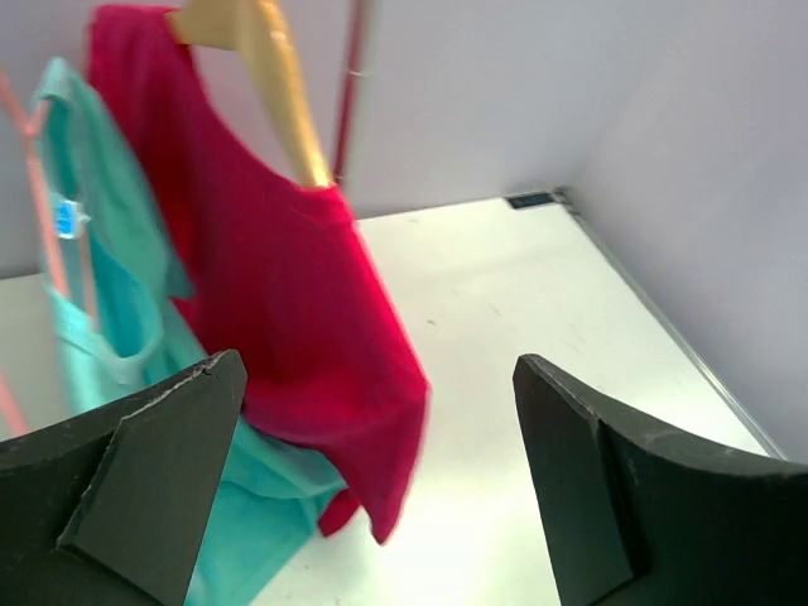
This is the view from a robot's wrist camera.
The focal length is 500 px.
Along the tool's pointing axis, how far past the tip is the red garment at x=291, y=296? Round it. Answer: 16 cm forward.
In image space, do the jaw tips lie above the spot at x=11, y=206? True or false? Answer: False.
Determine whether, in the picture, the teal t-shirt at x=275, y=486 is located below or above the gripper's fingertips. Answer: In the picture, the teal t-shirt at x=275, y=486 is below the gripper's fingertips.
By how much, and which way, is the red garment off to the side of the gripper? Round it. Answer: Just about 7 cm left.
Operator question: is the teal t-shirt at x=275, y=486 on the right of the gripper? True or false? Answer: false
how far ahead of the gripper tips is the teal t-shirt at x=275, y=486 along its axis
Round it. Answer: Approx. 9 cm.
